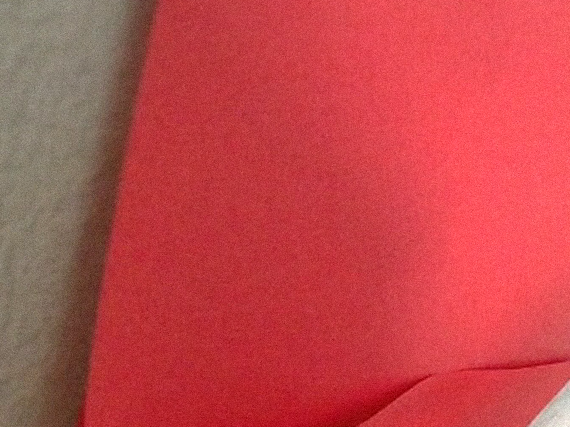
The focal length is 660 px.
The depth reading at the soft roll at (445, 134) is 65 millimetres.
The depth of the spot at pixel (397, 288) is 74 millimetres.
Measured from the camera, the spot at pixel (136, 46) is 40 millimetres away.
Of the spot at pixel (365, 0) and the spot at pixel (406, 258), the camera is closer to the spot at pixel (365, 0).
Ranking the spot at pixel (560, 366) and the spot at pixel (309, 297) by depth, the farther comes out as the spot at pixel (560, 366).
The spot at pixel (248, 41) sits 46 millimetres from the camera.
